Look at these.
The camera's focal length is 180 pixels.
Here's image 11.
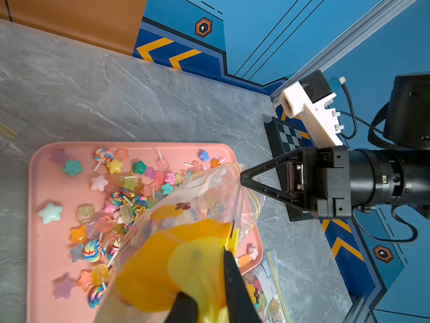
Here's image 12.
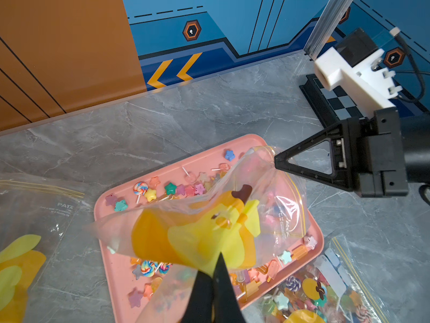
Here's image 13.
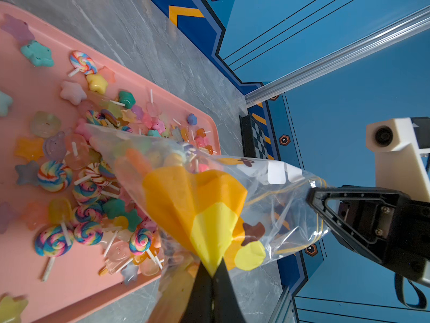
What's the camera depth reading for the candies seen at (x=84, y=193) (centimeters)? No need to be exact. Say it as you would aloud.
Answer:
eighteen centimetres
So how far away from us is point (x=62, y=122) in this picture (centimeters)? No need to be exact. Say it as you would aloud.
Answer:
eighteen centimetres
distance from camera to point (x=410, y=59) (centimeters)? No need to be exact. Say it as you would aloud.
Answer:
fifty-six centimetres
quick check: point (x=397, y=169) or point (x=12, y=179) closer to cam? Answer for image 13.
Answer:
point (x=12, y=179)
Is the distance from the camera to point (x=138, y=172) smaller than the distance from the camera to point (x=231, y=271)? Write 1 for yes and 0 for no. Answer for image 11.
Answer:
0
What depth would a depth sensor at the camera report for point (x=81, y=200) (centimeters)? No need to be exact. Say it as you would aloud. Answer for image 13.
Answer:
seventeen centimetres
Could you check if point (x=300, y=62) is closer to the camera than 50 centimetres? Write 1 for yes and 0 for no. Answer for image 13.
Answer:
0
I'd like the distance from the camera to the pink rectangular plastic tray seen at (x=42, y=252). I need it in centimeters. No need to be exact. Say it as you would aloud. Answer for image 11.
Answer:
twenty-two centimetres
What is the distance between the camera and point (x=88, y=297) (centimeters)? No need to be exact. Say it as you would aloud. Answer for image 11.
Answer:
twenty-three centimetres
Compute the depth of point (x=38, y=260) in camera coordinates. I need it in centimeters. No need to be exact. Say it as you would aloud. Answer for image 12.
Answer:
twenty-seven centimetres
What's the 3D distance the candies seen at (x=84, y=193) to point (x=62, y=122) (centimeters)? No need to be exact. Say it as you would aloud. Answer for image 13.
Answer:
seven centimetres
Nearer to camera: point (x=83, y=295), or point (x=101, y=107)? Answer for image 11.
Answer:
point (x=83, y=295)
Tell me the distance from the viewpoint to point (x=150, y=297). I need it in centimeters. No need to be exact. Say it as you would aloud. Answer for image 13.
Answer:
twenty-three centimetres
